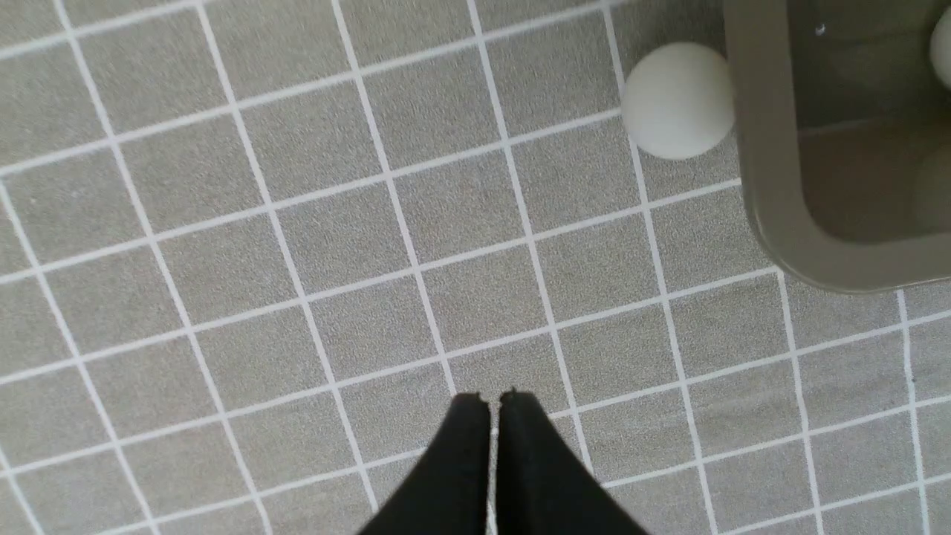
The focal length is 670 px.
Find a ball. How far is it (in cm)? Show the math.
Pixel: (678, 112)
Opposite edges: (670, 44), (684, 158)
Apparent span = √((684 − 670)² + (158 − 44)²) = 115 px
Physical span ≈ 4.0 cm
Depth = focal length × physical span / apparent span = 670 × 4.0 / 115 = 23.3 cm
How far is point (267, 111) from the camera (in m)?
0.26
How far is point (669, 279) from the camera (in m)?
0.27
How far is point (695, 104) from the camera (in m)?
0.23
